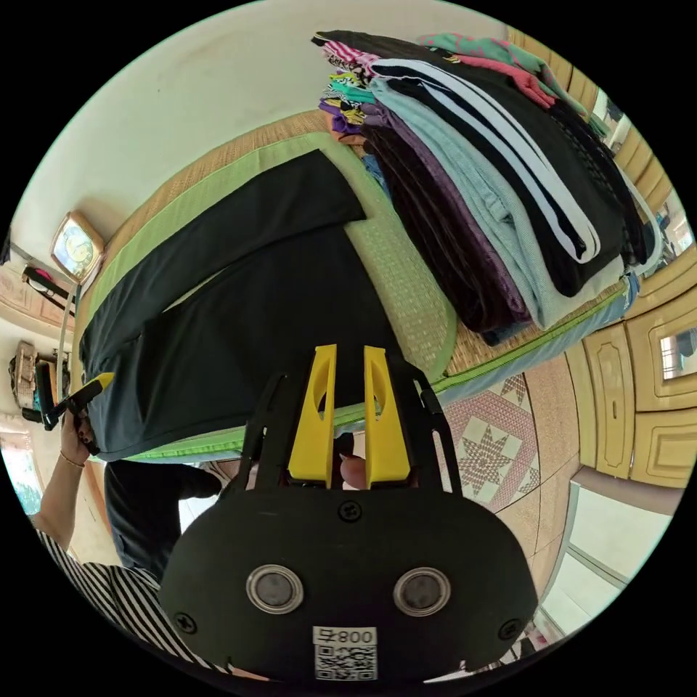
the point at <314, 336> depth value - 0.252 metres
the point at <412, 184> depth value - 0.198 metres
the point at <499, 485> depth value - 0.705 metres
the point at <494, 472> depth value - 0.714 metres
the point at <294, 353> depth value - 0.251 metres
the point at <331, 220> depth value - 0.281 metres
